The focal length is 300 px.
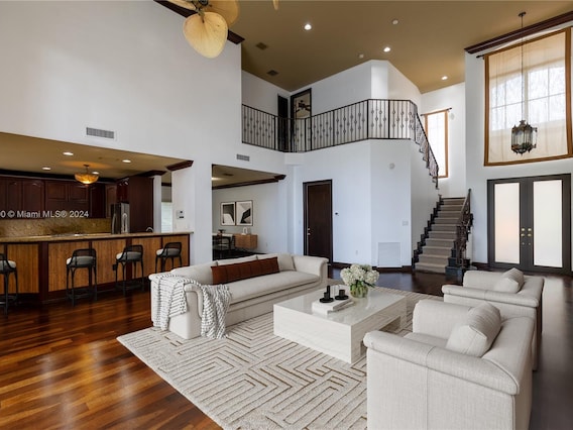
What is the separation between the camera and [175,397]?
2293 millimetres

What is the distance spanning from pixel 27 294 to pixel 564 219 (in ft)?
34.1

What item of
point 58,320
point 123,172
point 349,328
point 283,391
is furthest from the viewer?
point 123,172

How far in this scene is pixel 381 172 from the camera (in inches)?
297

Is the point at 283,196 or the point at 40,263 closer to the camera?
the point at 40,263

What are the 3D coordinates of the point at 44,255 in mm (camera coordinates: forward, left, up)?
(4865, 3929, -664)

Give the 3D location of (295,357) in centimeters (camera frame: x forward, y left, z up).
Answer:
(292, -8, -138)

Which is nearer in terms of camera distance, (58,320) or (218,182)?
(58,320)

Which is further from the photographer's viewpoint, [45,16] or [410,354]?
[45,16]

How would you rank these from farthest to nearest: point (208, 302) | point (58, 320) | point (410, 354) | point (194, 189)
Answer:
1. point (194, 189)
2. point (58, 320)
3. point (208, 302)
4. point (410, 354)

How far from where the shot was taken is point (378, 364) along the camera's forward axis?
174 centimetres

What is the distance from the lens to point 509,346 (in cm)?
162

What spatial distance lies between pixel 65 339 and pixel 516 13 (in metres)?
9.86

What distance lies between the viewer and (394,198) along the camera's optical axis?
753cm

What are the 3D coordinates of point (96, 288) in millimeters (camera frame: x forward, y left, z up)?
(5140, 3260, -1253)

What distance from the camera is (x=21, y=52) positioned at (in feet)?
14.1

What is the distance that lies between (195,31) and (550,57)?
26.1 ft

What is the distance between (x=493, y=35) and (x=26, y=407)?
33.9ft

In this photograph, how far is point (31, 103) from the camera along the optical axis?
436 centimetres

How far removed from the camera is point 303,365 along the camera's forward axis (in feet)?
9.08

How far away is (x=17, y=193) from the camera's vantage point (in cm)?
761

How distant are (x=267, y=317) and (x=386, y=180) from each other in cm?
498

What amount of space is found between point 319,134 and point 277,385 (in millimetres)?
7933
